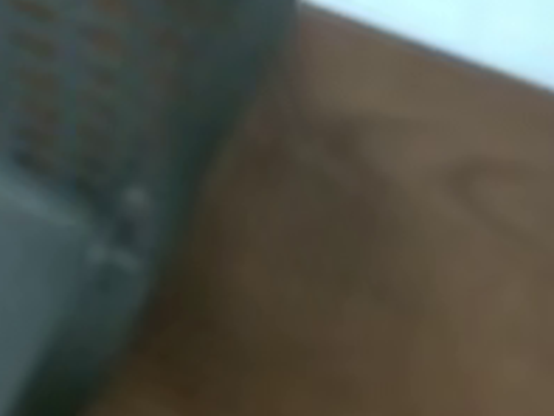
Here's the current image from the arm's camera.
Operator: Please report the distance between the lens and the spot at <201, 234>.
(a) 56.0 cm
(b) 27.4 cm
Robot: a
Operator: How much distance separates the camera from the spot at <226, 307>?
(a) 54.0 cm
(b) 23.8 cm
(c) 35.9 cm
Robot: a
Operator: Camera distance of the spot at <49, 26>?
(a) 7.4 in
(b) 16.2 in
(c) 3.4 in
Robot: b
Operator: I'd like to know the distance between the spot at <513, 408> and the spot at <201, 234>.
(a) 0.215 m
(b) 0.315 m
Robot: a
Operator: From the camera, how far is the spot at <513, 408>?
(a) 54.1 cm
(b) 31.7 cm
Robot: a
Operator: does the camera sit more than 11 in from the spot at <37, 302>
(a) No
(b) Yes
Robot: b
